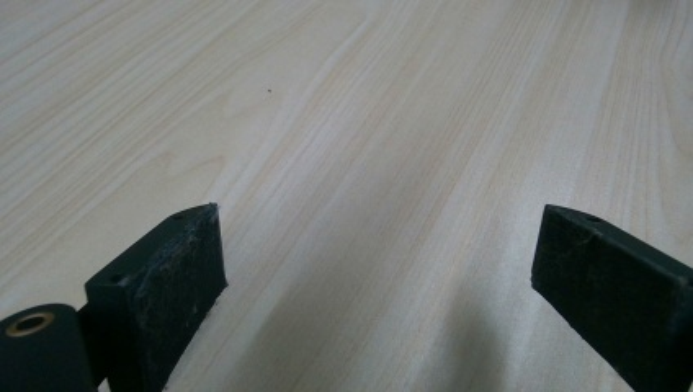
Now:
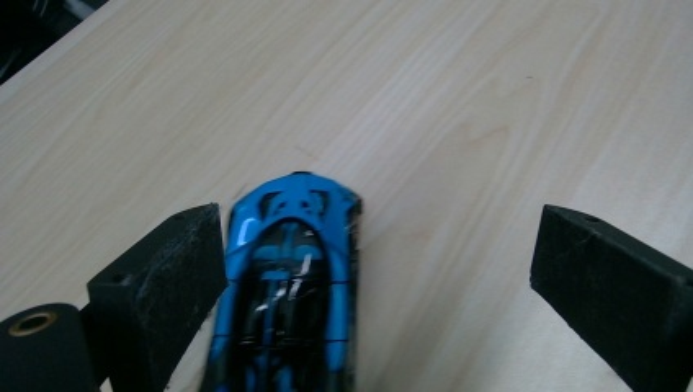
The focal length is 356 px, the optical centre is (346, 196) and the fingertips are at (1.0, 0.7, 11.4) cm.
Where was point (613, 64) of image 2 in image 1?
[371, 75]
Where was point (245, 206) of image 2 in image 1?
out of view
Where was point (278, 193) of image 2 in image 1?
out of view
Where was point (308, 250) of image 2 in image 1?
out of view
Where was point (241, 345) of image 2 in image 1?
out of view
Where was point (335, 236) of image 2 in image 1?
out of view
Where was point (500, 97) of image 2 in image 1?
[227, 115]
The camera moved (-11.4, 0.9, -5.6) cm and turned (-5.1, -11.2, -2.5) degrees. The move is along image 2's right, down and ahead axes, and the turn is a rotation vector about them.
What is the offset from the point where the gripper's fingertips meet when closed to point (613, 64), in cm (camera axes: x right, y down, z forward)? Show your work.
In image 1: (371, 75)
Lens distortion: small
Corrected for the turn = (371, 75) rotated by (5.1, 11.2, 2.5) degrees = (452, 36)
Parallax in x = 452 - 613 = -161 px
Pixels from centre = 452 - 346 = 106 px
Depth = (focal length * move right - pixels from centre * move ahead) / parallax = (356 * (-11.4) - 106 * (-5.6)) / (-161) = (-4058.4 - (-593.6)) / (-161) = -3464.8 / (-161) = 21.5 cm
Right of the camera ≈ 16.3 cm
Down from the camera ≈ -8.1 cm
From the fingertips = (right, down, depth) - fingertips = (16.3, -8.1, 21.5) - (1.0, 0.7, 11.4) = (15.3, -8.8, 10.1) cm
Between the fingers? no
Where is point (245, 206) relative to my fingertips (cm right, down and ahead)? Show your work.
In image 1: out of view, so can't triangulate
Depth by eye ≈ 18.5 cm
Right of the camera = (x - centre x) * depth / focal length = (245 - 346) * 18.5 / 356 = -5.2 cm
Down from the camera = (y - centre y) * depth / focal length = (206 - 196) * 18.5 / 356 = 0.5 cm
From the fingertips = (right, down, depth) - fingertips = (-5.2, 0.5, 18.5) - (1.0, 0.7, 11.4) = (-6.2, -0.2, 7.1) cm
Between the fingers? no
